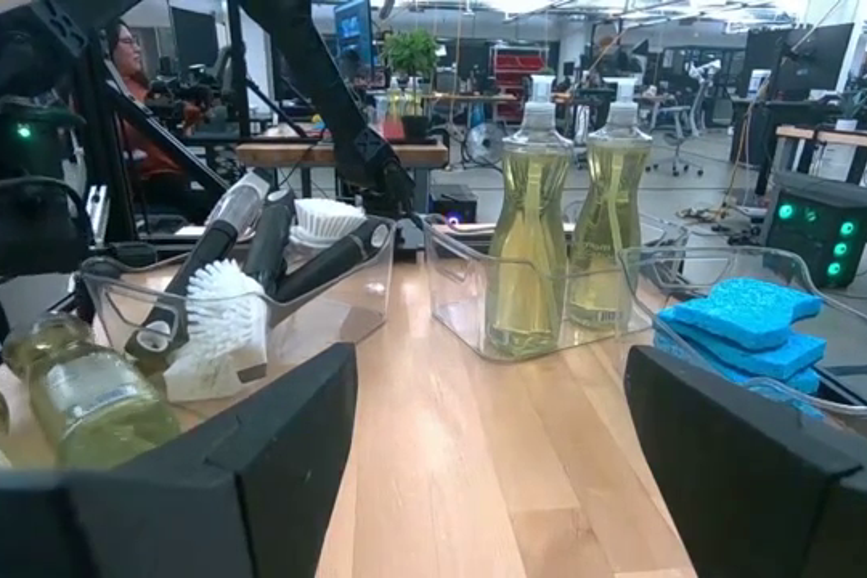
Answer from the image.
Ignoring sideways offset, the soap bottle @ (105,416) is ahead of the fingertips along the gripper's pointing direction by 150 millimetres.
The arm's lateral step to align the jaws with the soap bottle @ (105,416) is 200 millimetres to the left.
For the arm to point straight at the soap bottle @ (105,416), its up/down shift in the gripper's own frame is 112 millimetres down.
